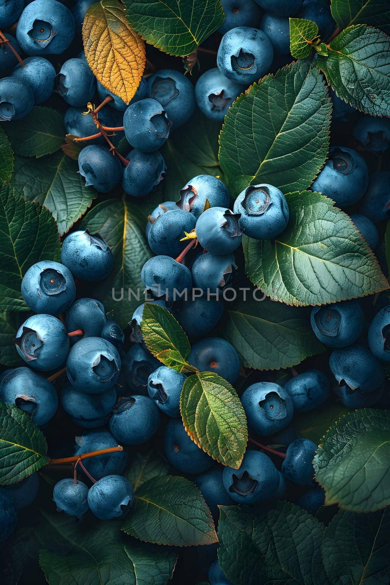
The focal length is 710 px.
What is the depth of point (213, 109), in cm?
19.2
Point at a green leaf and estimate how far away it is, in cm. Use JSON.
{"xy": [278, 130], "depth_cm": 18.2}
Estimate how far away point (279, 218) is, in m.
0.17
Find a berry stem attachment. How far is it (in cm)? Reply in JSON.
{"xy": [84, 456], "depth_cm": 17.4}
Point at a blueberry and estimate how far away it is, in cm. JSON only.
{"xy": [342, 177], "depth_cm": 18.2}
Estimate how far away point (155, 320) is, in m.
0.17
